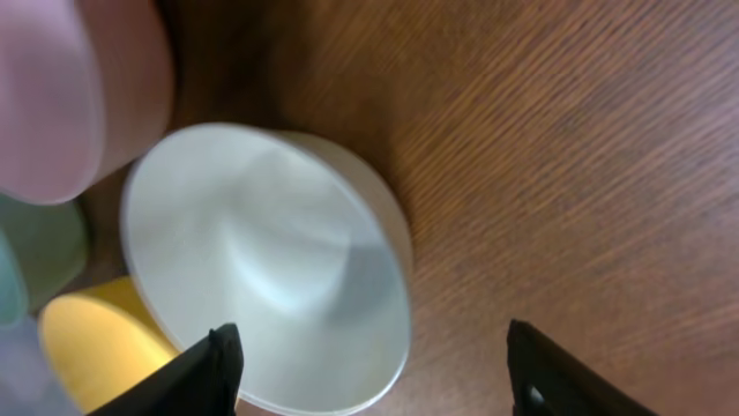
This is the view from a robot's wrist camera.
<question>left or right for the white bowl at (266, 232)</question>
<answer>Left.</answer>
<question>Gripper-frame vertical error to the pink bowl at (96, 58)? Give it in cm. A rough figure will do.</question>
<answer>6 centimetres up.</answer>
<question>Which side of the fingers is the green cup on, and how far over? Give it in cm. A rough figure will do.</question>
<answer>18 centimetres left.</answer>
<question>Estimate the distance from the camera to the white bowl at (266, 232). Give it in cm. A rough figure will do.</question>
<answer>18 centimetres.</answer>
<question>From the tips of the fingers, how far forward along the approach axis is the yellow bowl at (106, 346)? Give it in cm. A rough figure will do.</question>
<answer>11 centimetres.</answer>
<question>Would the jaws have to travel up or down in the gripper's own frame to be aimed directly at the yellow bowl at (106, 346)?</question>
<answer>Down.</answer>
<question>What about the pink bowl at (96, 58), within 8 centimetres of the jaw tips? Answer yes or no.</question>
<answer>No.</answer>
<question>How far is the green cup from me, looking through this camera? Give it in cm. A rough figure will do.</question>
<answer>21 centimetres.</answer>
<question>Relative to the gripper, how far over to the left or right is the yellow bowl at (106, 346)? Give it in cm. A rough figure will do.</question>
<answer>17 centimetres left.</answer>
